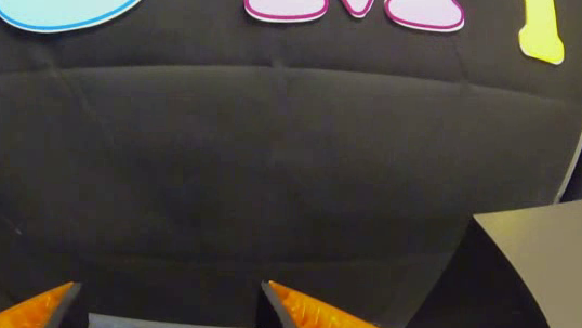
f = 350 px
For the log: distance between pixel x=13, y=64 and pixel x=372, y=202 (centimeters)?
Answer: 63.0
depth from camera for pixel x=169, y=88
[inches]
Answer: 18.0
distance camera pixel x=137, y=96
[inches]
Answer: 17.8
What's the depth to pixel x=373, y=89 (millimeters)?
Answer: 510
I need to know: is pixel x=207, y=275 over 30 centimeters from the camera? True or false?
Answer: True
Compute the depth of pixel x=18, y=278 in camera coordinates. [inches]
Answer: 22.3
